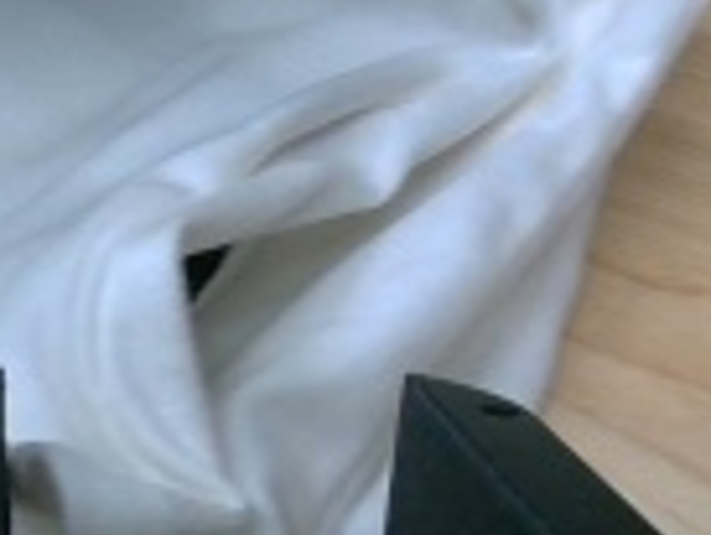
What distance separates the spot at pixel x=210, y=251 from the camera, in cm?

roughly 16.5 cm

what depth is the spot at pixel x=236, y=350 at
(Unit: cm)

roughly 14.9 cm

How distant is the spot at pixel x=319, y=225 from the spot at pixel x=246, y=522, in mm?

roughly 67 mm

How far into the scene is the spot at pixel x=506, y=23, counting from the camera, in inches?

roughly 7.8 in

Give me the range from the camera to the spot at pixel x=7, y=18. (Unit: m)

roughly 0.219 m

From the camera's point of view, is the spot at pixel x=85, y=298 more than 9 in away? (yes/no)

no

